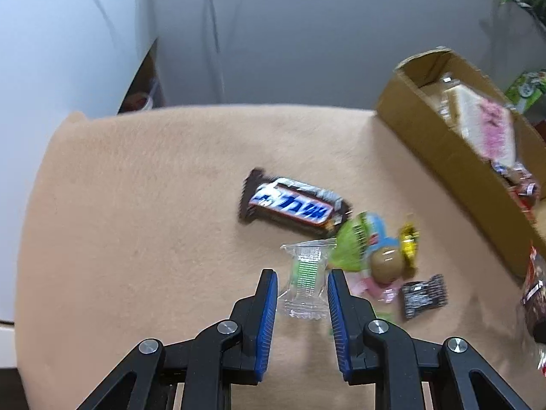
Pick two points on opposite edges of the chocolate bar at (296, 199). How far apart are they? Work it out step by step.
Real span: about 3.3 cm
Opposite edges: (290, 226), (301, 182)
Span in the image = sqrt((301 - 290)^2 + (226 - 182)^2) = 45 px
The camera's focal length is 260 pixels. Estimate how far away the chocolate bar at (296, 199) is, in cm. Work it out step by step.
Depth = focal length * real span / span in the image = 260 * 3.3 / 45 = 19.1 cm
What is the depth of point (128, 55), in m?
0.345
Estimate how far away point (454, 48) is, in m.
0.540
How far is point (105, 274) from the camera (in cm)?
15.1
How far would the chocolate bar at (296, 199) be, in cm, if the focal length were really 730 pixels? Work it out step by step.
Depth = focal length * real span / span in the image = 730 * 3.3 / 45 = 53.5 cm
